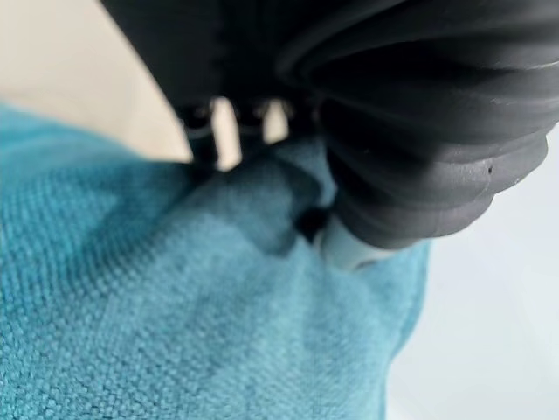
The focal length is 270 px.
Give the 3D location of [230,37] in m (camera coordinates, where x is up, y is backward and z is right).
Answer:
(0.047, -0.069, -0.014)

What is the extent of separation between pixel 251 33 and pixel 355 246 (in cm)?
5.9

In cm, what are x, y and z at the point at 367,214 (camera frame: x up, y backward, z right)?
(0.3, -6.4, 1.9)

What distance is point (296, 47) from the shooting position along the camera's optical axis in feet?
0.200

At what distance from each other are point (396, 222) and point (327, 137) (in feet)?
0.089

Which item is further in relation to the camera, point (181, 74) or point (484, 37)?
point (181, 74)

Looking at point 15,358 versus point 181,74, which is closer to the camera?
point 15,358

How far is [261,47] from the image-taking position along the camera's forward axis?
70mm

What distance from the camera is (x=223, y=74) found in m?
0.082

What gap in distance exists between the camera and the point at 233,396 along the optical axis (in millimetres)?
69

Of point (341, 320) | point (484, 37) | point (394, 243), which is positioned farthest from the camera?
point (341, 320)

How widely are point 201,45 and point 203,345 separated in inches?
3.04

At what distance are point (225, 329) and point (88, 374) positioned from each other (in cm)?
3.1

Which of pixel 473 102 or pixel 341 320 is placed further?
pixel 341 320

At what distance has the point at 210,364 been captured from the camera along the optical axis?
6.7 cm

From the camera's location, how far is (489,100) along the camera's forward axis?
0.155ft

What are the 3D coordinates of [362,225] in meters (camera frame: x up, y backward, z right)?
(0.000, -0.066, 0.019)

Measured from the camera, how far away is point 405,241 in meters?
0.065

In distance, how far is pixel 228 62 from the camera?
77 millimetres

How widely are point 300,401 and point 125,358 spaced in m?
0.047

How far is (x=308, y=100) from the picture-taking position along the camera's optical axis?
0.093m

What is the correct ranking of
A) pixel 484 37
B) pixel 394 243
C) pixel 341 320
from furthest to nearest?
pixel 341 320 → pixel 394 243 → pixel 484 37

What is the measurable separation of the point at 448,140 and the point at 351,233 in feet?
0.096
